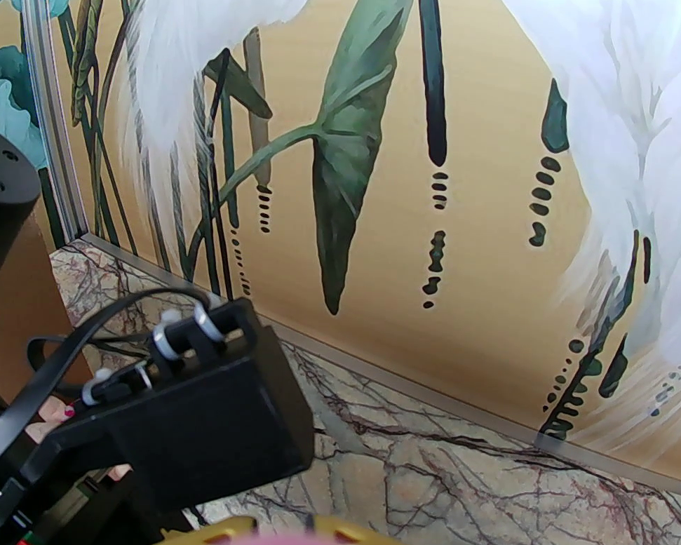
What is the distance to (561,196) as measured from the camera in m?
0.321

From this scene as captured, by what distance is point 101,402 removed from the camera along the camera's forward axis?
10.5 centimetres

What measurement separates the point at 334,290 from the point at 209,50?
28.0 cm

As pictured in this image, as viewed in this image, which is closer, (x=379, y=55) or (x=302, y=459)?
(x=302, y=459)

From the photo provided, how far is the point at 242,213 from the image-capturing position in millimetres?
511

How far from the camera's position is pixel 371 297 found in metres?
0.469

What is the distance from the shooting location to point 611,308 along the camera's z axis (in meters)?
0.335

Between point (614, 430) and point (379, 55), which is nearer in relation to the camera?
point (379, 55)

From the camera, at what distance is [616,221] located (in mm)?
305

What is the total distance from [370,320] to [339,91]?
0.748 feet

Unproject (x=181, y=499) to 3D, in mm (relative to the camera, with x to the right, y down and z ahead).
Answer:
(-36, 55, 98)

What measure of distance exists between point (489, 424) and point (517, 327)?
0.110m

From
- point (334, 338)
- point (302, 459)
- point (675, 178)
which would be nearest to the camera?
point (302, 459)

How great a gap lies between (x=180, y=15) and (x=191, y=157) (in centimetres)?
16.7

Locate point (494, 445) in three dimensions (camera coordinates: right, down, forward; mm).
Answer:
(147, 161, 402)

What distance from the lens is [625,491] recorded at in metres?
0.340

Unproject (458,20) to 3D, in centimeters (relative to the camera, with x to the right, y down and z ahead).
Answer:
(9.1, -18.0, 29.7)

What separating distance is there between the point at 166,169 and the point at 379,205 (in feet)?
0.951

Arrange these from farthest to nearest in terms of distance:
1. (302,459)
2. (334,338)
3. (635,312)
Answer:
(334,338), (635,312), (302,459)

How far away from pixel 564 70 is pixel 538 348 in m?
0.237

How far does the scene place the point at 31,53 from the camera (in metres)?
0.552

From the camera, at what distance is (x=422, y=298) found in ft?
1.432

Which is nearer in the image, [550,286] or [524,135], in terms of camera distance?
[524,135]
